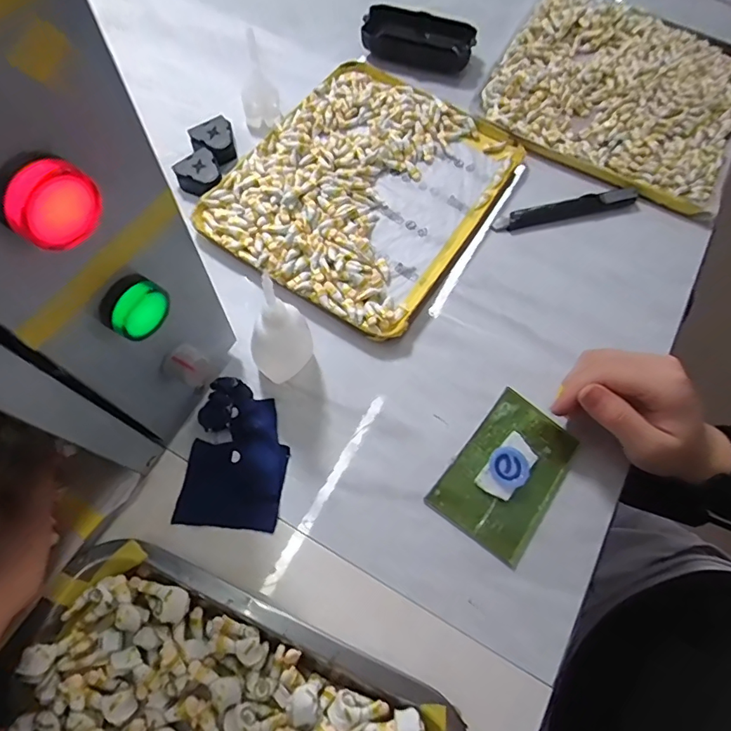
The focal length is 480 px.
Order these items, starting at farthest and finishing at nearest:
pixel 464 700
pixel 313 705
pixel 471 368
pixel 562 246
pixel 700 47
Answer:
pixel 700 47 → pixel 562 246 → pixel 471 368 → pixel 464 700 → pixel 313 705

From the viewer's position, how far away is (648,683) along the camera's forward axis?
40.3 cm

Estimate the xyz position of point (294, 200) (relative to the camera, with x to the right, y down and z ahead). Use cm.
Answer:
(-5.8, -13.5, 39.5)

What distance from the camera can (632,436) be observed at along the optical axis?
301mm

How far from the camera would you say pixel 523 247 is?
1.352 ft

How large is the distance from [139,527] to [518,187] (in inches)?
16.13

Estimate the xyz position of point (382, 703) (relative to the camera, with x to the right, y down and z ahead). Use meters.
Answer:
(0.010, 0.191, 0.273)

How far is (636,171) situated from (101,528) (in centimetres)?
51.3

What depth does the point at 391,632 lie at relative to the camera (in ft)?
0.982

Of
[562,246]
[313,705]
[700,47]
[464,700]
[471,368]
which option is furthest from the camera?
[700,47]

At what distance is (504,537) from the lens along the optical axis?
32.2cm

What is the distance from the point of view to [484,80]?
47.1 cm

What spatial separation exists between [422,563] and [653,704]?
262 mm

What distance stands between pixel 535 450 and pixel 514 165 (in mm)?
256

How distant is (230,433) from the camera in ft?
1.110

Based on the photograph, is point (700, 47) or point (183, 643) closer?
point (183, 643)

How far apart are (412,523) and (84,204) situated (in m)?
0.262

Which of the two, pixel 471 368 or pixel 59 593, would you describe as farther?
pixel 471 368

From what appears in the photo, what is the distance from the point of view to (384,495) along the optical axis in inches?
13.04

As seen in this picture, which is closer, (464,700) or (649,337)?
(464,700)

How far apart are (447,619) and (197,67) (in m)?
0.538

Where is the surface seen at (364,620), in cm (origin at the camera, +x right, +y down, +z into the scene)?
(-0.1, 15.8, 30.0)

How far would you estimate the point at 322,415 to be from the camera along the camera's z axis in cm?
35.0
